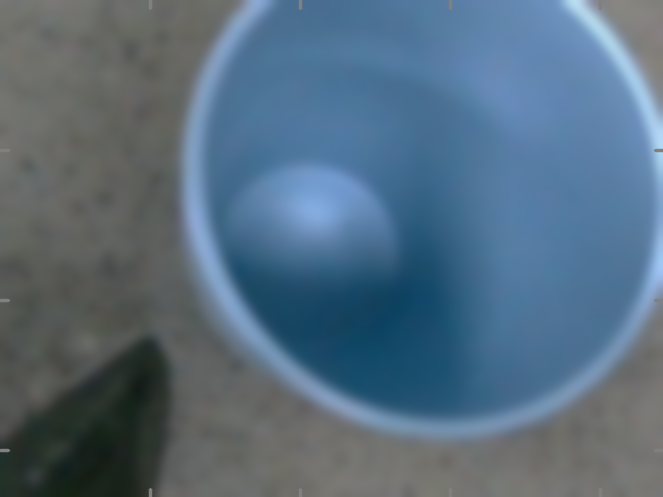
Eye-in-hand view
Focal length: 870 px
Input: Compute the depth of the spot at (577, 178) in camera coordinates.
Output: Depth: 16 cm.
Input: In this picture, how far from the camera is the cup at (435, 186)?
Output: About 21 cm.
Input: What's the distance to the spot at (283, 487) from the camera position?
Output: The depth is 22 cm.
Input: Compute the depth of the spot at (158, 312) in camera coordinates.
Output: Approximately 21 cm.
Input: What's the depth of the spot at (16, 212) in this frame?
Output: I'd say 21 cm.
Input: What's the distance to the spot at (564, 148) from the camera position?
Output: 16 cm.
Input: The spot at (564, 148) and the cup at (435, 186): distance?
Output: My estimate is 5 cm.
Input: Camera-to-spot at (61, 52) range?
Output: Depth: 22 cm.
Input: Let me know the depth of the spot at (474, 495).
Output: 23 cm from the camera.
